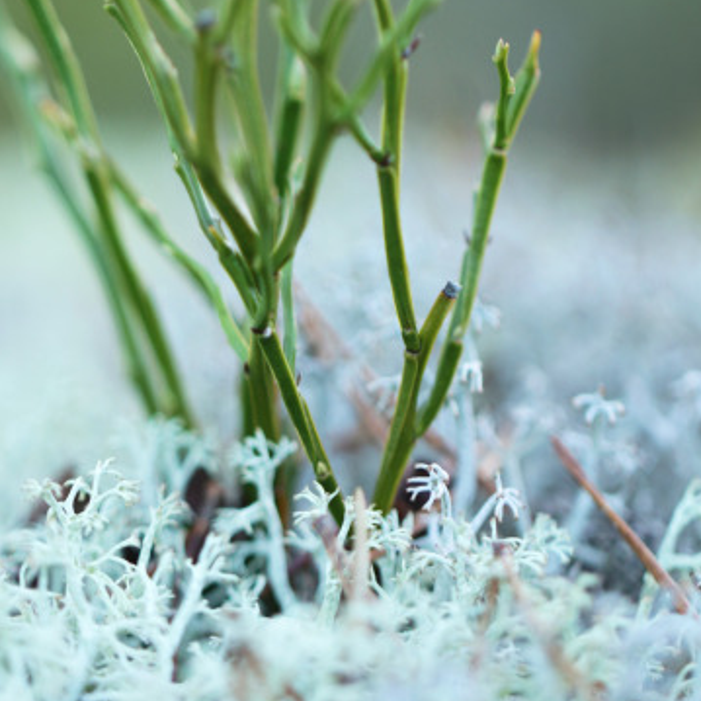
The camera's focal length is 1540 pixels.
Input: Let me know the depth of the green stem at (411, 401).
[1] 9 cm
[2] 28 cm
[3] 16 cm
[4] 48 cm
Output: 3
